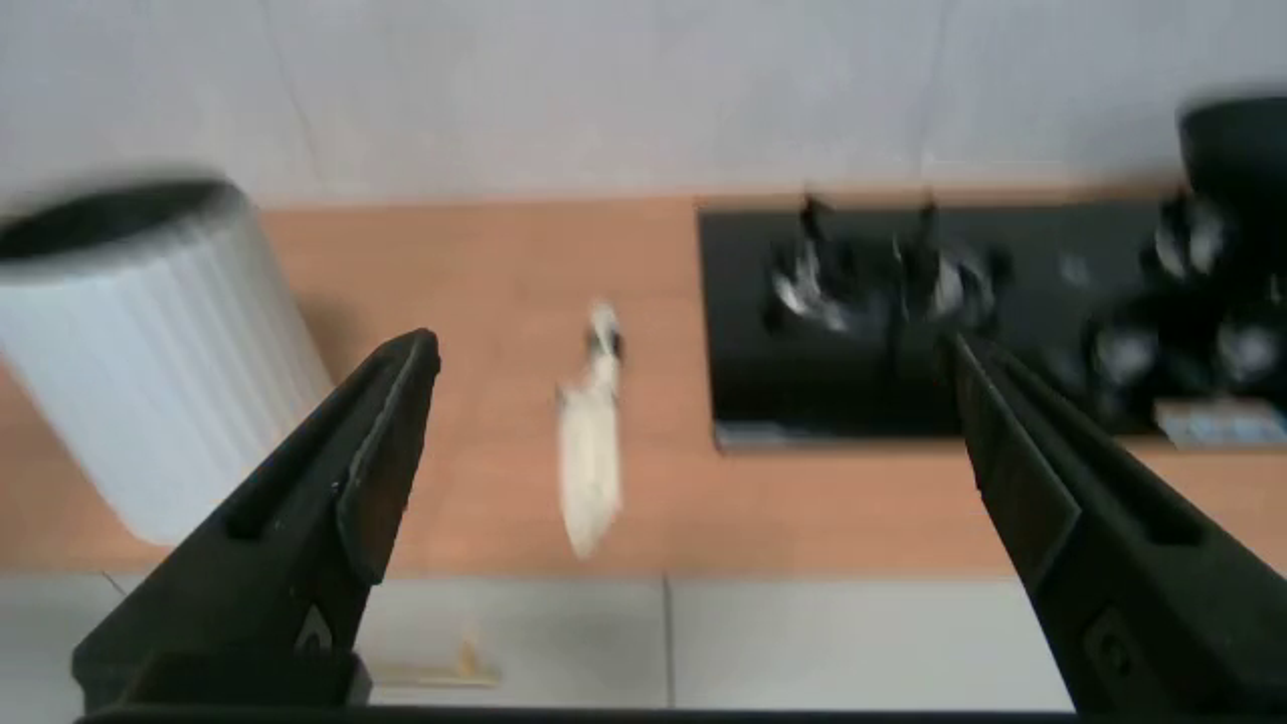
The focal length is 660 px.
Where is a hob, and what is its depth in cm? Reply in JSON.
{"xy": [905, 324], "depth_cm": 59.9}
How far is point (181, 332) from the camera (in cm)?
35.4
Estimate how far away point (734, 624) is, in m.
0.48
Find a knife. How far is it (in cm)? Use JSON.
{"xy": [586, 453], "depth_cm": 47.3}
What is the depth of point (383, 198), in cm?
87.8
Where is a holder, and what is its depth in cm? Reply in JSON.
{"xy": [151, 342], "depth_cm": 34.6}
